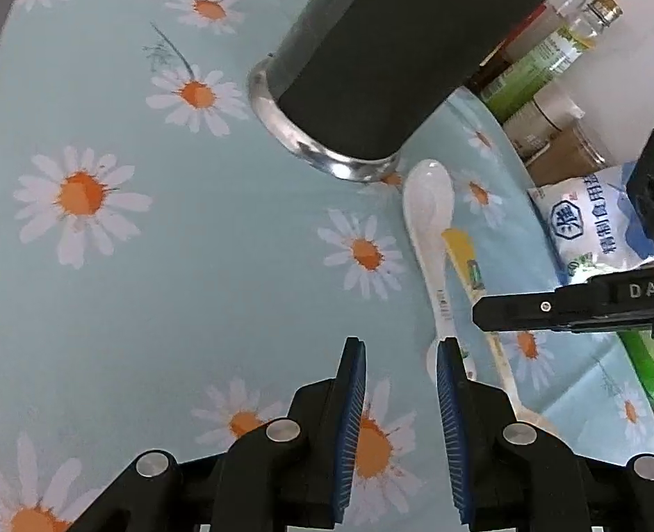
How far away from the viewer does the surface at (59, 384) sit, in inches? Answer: 4.9in.
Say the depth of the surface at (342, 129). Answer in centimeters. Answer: 23.4cm.
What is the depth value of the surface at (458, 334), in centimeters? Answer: 23.5cm.
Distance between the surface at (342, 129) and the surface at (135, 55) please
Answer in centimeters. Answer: 13.4cm.
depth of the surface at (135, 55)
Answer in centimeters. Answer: 21.4cm.
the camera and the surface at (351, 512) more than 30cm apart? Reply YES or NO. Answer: NO.
